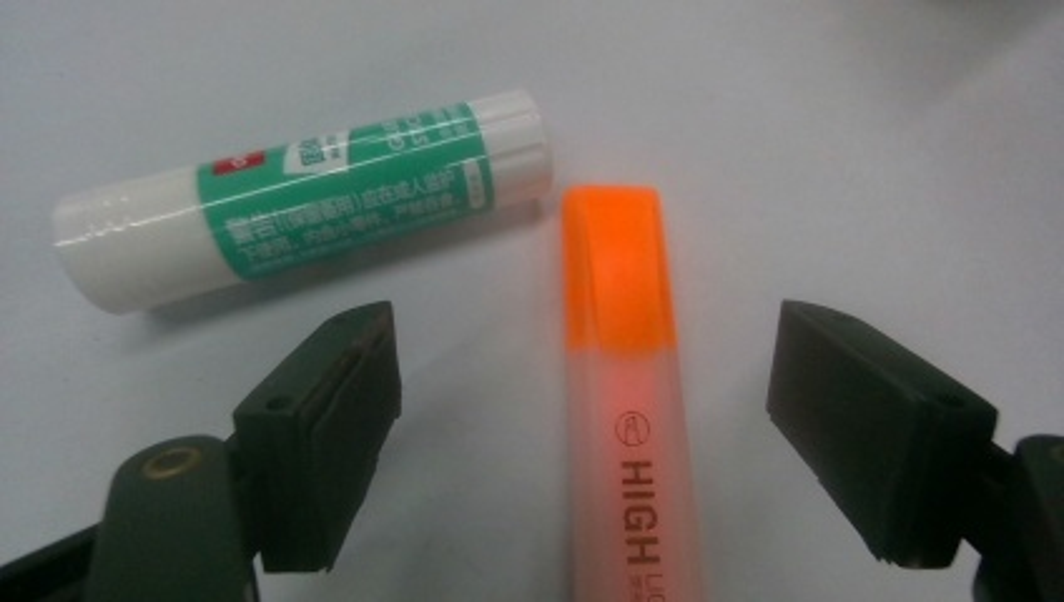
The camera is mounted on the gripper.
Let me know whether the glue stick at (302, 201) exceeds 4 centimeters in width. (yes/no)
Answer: no
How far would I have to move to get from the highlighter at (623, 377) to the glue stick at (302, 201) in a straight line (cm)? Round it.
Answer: 8 centimeters
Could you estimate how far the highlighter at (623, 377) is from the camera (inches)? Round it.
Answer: 5 inches
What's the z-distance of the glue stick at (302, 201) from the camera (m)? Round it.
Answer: 0.11 meters
